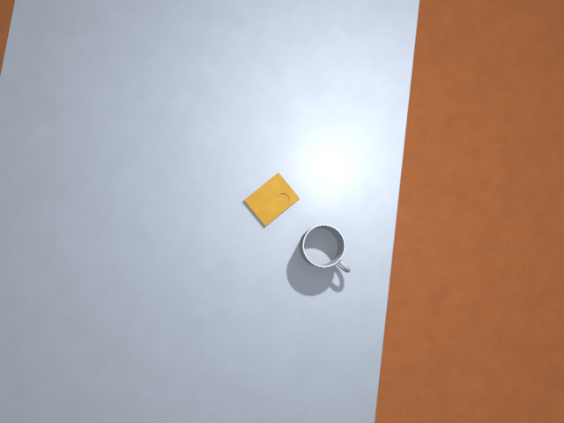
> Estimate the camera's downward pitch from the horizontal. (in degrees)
84
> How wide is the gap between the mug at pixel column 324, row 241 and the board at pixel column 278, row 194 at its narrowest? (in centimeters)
6.7
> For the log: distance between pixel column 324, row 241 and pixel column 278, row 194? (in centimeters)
15.1
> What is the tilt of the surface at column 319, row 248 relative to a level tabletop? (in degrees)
0
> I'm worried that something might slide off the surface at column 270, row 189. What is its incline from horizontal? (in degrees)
0
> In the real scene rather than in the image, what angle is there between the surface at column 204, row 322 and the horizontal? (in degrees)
0
